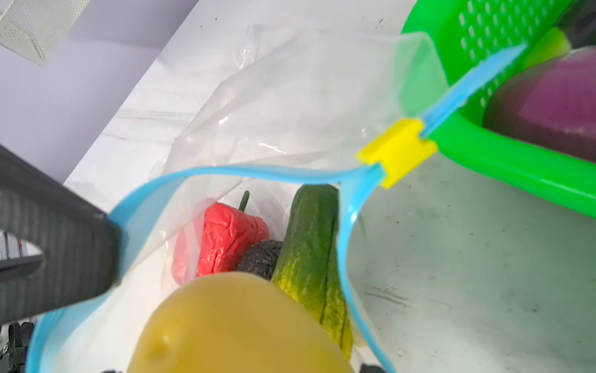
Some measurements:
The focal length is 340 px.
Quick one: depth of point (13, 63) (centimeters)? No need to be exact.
That's 40 centimeters.
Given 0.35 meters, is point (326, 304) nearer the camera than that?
yes
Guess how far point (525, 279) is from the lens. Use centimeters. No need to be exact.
About 21 centimeters from the camera.
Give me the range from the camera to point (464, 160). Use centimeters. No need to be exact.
I'd estimate 15 centimeters.
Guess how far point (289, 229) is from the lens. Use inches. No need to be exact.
Point (289, 229) sits about 8 inches away.
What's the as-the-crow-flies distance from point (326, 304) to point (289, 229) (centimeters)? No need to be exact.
4 centimeters
